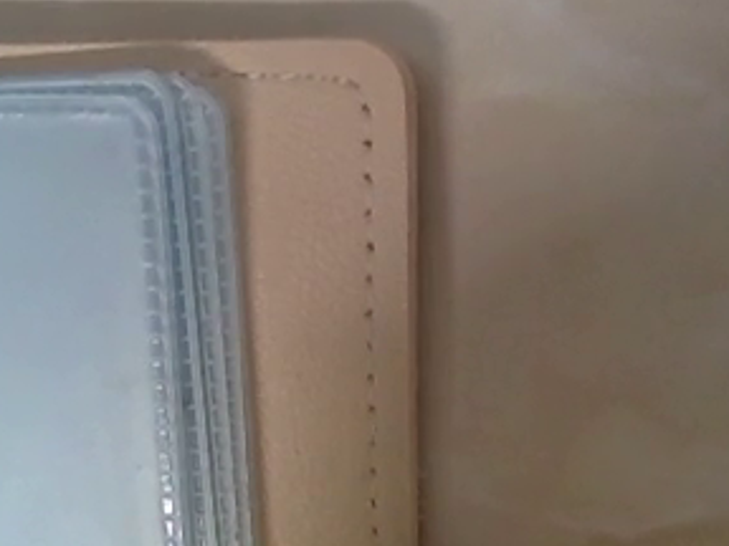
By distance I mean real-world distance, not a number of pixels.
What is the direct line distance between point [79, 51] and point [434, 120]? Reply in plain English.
I get 37 millimetres.
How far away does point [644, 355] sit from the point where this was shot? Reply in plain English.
83 millimetres from the camera.
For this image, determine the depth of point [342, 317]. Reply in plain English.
88 millimetres.
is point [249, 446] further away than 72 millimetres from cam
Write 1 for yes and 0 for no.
1
